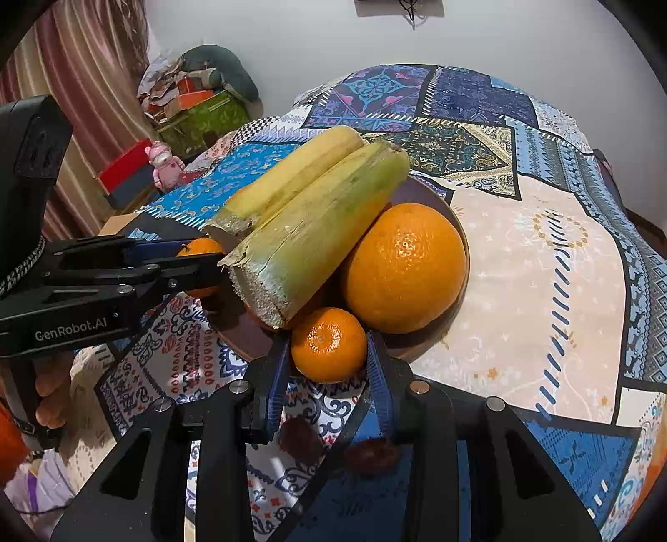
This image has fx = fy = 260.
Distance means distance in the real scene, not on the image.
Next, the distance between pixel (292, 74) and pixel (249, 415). 1.603 metres
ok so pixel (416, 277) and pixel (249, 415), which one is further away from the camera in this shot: Pixel (416, 277)
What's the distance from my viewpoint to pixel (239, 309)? 0.162 metres
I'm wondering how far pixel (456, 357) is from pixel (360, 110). 0.437 metres
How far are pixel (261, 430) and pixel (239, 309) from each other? 0.109 metres
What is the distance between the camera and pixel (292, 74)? 1.128 metres
